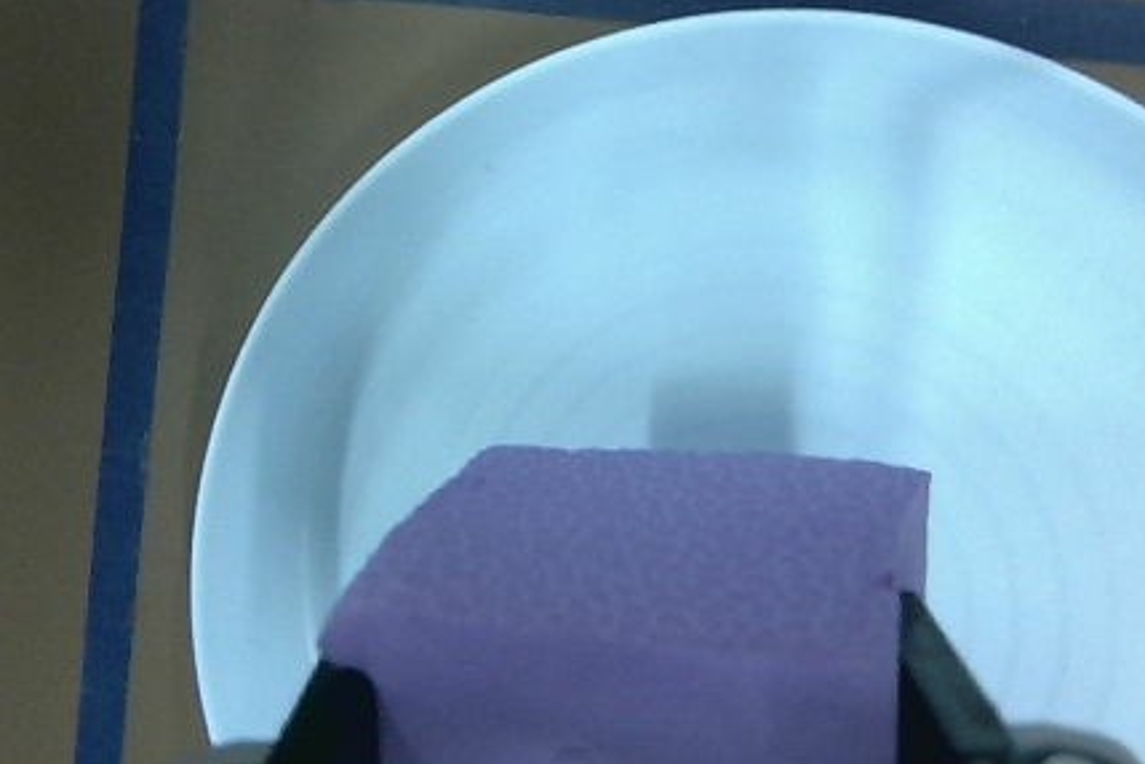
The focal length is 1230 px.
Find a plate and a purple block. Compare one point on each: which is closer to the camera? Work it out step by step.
Plate: pixel (756, 231), depth ≈ 20.1 cm
Purple block: pixel (620, 650), depth ≈ 12.5 cm
Compare the depths: 12.5 < 20.1
Answer: purple block
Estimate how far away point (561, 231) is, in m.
0.208
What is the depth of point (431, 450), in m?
0.216
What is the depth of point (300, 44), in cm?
22.0
